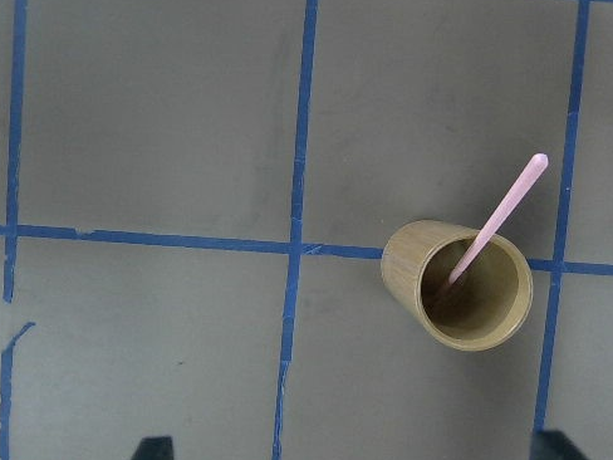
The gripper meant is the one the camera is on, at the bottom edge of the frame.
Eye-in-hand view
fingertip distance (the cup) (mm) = 316
